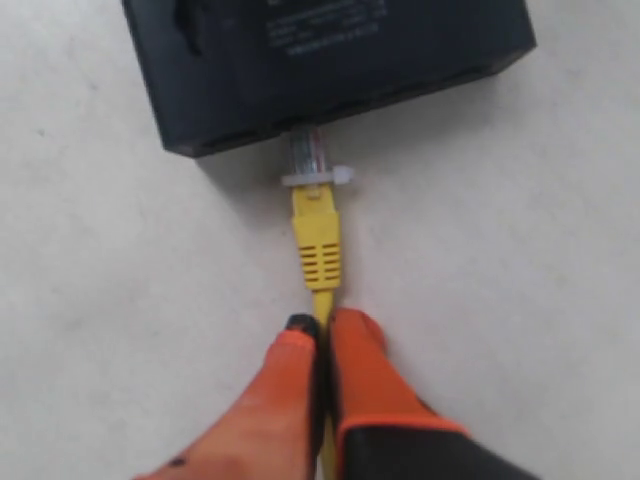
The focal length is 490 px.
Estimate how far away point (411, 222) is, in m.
0.133
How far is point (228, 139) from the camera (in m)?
0.112
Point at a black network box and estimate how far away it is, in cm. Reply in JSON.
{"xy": [238, 72], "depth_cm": 10.2}
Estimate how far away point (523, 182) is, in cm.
13.2
